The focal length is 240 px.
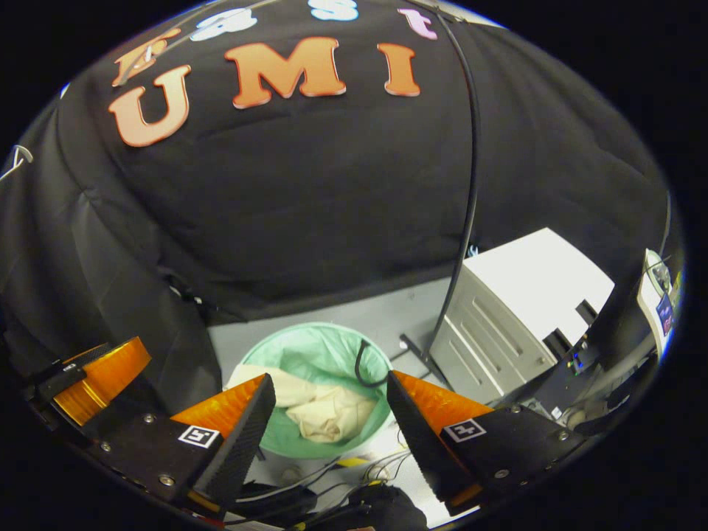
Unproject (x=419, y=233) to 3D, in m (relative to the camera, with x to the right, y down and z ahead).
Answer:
(0.327, -0.180, 1.134)

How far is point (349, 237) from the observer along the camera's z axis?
1.047 metres

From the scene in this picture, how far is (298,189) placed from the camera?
0.848 meters

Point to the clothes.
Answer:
(323, 412)

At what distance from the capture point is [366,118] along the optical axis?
720 mm

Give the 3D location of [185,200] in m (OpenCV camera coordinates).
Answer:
(-0.638, -0.292, 0.707)

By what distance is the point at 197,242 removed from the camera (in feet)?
2.810

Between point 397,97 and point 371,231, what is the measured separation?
2.231ft

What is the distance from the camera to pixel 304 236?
3.259 feet

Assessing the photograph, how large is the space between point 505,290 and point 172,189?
3.800 feet

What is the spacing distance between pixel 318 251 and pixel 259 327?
2.038 ft

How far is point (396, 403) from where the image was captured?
0.124 metres

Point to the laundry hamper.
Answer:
(323, 349)

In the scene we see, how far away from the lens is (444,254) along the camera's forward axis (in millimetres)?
1279

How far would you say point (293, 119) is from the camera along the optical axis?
66.2 cm

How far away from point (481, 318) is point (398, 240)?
2.045ft

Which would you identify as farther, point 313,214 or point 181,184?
point 313,214

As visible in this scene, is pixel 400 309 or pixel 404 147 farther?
pixel 400 309

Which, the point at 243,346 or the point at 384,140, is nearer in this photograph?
the point at 384,140
